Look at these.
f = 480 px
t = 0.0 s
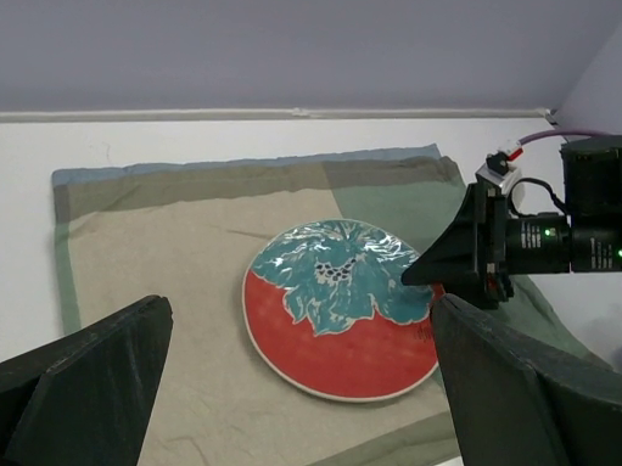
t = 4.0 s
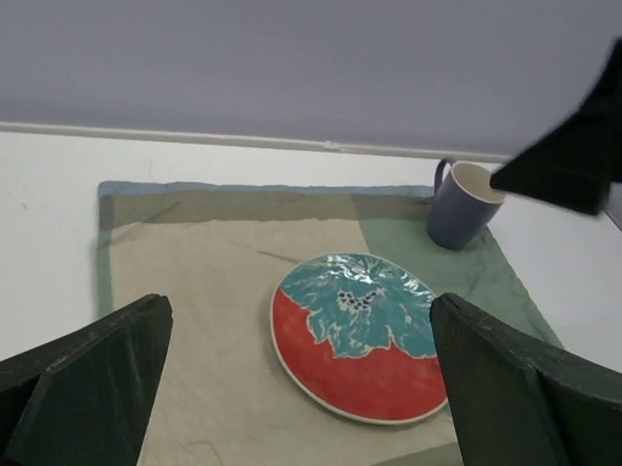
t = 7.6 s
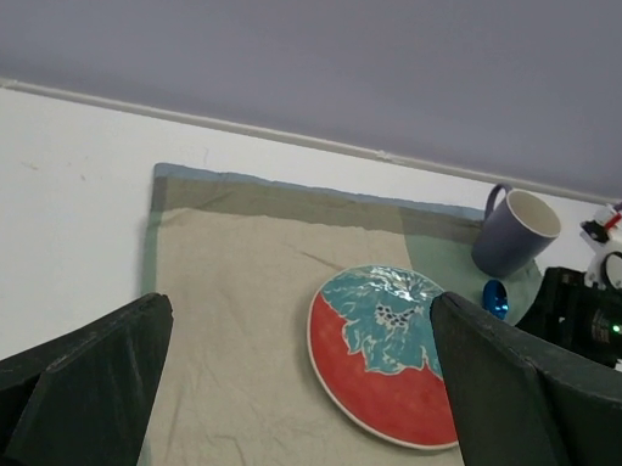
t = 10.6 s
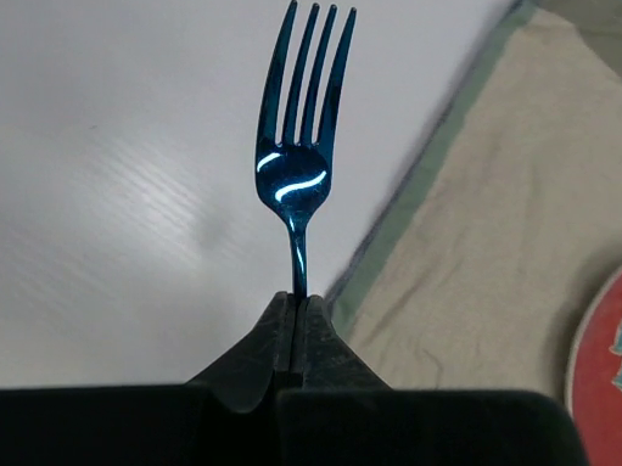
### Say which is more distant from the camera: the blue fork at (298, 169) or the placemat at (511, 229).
The placemat is the farther one.

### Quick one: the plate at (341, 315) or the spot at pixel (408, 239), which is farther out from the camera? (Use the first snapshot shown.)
The more distant is the spot at pixel (408, 239).

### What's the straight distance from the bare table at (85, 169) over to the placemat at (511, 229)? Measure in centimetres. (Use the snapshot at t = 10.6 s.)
It comes to 27.1 centimetres.

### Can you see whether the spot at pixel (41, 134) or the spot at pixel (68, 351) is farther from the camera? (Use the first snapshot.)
The spot at pixel (41, 134) is more distant.

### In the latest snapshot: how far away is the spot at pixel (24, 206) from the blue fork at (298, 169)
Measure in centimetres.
Somewhere around 18.0 centimetres.

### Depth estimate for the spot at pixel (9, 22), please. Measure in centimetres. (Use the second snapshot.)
I'd say 55.4 centimetres.

